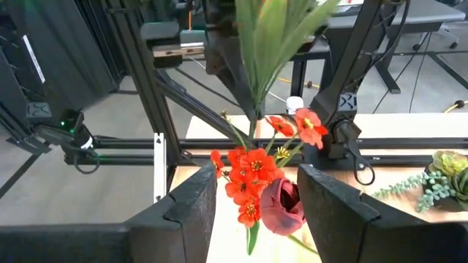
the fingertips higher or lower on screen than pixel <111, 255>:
higher
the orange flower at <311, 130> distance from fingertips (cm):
14.7
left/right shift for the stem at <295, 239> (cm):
right 8.7
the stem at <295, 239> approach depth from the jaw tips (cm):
22.3
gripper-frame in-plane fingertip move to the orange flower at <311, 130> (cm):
right 6.3; down 2.7
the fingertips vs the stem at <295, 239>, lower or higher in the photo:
higher
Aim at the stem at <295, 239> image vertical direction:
down
